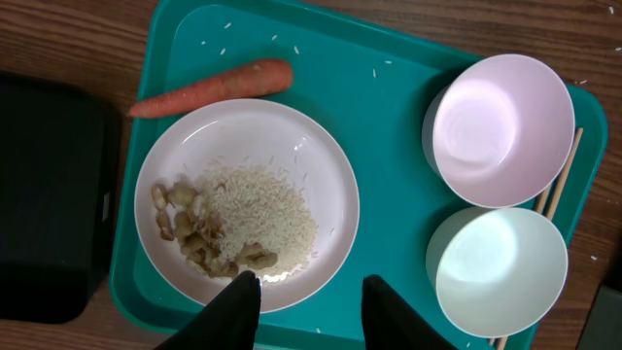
The depth at the white plate located at (330,185) is 27.8 centimeters.
The camera sees the orange carrot located at (210,87) at a depth of 23.7 centimeters.
Of pixel (329,17) and pixel (104,309), the camera is closer to pixel (329,17).
Measured from the camera, pixel (182,97) is 23.6 centimeters away.
Looking through the camera, pixel (180,225) is about 26.3 centimeters away.
From the viewpoint of this photo, pixel (592,297) is 34.0 centimeters away.
